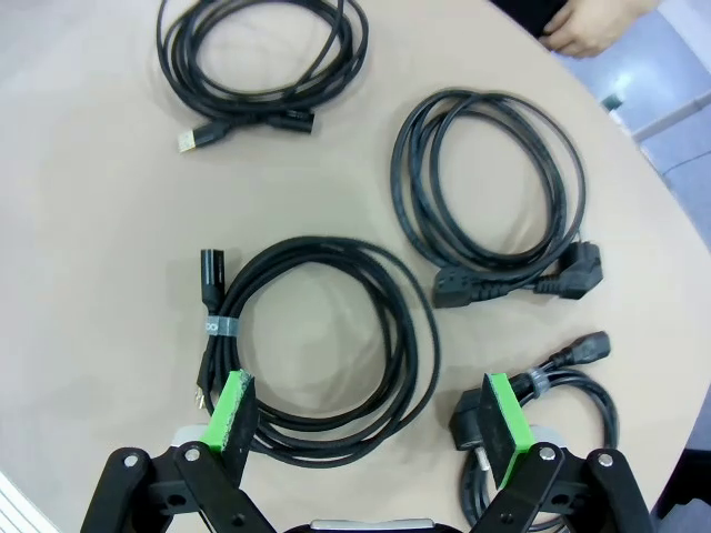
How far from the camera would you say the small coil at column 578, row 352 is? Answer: Estimated at 27.5 cm.
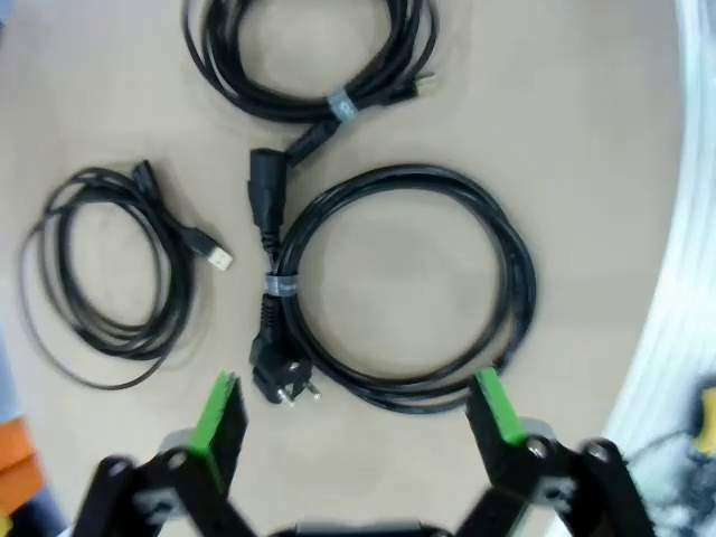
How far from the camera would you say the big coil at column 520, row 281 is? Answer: Estimated at 22.7 cm.
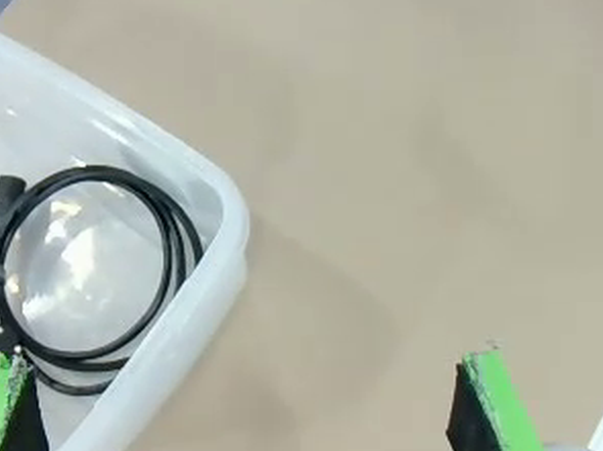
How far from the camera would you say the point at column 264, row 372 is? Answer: Estimated at 47.8 cm.
